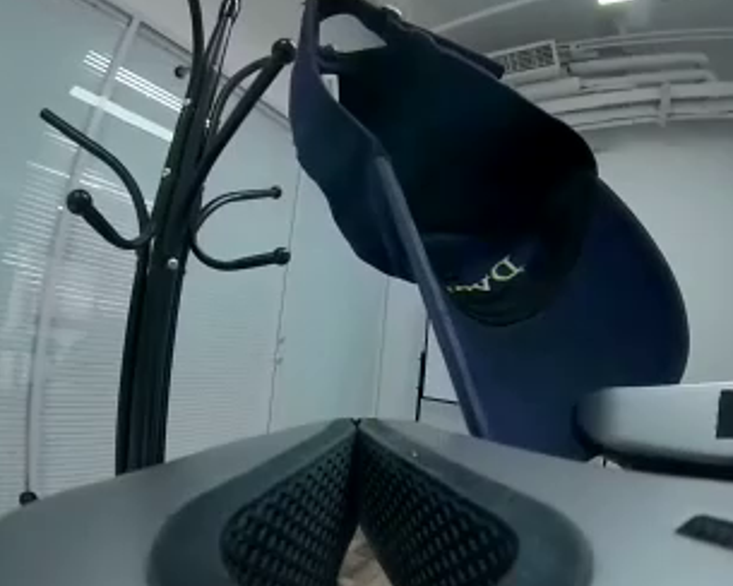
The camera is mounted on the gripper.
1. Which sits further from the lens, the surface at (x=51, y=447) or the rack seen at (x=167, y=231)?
The surface at (x=51, y=447)
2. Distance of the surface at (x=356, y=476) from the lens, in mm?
104 millimetres
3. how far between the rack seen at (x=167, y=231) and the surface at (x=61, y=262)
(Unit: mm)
1035 millimetres
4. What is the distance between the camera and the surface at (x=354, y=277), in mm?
2481 millimetres
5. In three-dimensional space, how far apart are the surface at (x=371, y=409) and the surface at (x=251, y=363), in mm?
1230 millimetres
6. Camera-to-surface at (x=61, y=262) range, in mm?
1003 millimetres
